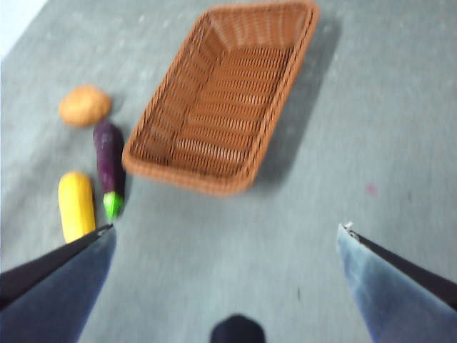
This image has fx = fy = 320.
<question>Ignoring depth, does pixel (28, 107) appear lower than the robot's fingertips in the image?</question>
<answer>no</answer>
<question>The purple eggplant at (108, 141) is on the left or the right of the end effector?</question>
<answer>left</answer>
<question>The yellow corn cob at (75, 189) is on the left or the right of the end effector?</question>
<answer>left</answer>
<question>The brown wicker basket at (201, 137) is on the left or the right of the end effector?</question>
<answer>left</answer>
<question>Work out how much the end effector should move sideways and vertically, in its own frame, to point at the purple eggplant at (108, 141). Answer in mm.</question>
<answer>left 187 mm, down 62 mm</answer>
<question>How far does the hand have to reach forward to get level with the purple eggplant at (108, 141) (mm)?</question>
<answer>about 353 mm</answer>
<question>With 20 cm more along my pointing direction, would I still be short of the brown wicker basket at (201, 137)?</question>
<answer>yes</answer>
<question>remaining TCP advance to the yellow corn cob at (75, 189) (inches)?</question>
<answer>about 12.1 in</answer>
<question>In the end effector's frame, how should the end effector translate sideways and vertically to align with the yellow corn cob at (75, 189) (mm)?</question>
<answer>left 226 mm, down 120 mm</answer>
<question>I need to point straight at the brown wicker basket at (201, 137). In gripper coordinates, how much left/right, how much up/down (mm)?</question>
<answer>left 46 mm, down 49 mm</answer>
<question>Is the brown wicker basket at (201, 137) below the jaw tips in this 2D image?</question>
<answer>no</answer>
